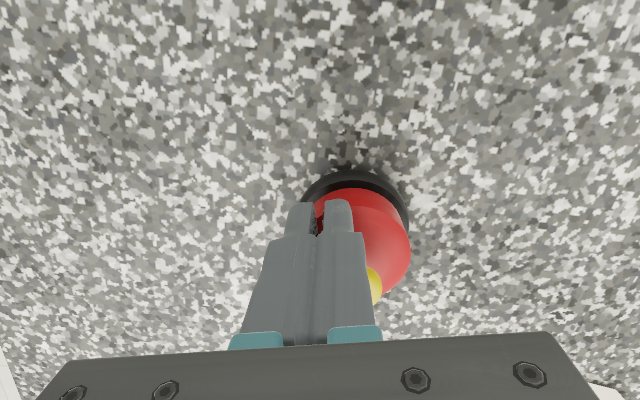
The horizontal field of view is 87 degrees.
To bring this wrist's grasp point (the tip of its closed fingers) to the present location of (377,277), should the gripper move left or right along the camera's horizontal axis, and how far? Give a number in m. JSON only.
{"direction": "right", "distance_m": 0.023}

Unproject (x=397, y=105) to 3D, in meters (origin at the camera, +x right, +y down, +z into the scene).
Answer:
(0.040, -0.048, 0.173)

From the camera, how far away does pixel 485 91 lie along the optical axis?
16.9 cm

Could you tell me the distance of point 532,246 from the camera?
20.4 centimetres

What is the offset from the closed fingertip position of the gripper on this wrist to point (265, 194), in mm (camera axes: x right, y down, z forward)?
(-33, -16, 44)

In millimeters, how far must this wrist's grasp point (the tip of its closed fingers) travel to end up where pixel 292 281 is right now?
56

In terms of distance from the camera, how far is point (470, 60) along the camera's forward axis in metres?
0.163

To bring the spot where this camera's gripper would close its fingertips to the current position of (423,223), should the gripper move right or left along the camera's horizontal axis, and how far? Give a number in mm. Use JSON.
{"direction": "right", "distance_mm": 60}

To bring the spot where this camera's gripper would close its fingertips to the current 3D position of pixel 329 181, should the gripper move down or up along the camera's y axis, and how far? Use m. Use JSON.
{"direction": "up", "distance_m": 0.023}

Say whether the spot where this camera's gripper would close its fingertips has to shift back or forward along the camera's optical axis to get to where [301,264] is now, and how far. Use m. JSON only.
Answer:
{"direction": "back", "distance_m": 0.047}

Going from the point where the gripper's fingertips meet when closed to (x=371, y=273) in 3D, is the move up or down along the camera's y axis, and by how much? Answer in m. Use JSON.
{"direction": "down", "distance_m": 0.018}

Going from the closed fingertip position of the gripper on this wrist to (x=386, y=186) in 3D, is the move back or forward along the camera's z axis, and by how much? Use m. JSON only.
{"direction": "forward", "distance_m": 0.029}

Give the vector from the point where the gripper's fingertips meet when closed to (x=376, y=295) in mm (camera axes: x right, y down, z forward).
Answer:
(23, 28, -10)

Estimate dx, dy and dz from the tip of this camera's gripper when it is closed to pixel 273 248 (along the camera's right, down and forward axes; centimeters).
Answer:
(-1.7, 0.4, -3.7)

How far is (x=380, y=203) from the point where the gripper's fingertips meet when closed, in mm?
33

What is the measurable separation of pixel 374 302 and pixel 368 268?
0.015 m

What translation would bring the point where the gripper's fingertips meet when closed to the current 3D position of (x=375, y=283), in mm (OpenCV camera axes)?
(22, 22, -12)

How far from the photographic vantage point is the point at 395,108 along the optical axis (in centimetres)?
17.4
